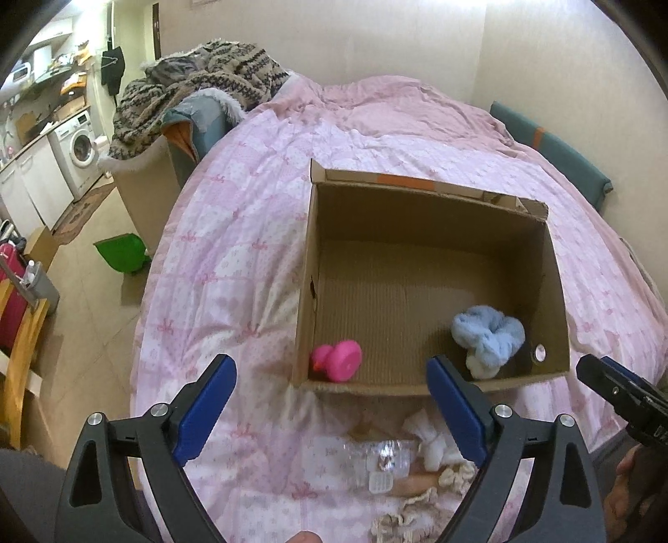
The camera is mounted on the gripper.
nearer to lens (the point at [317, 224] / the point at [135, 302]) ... the point at [317, 224]
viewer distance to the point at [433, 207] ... 244 mm
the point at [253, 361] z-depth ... 254 mm
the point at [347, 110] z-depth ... 995 mm
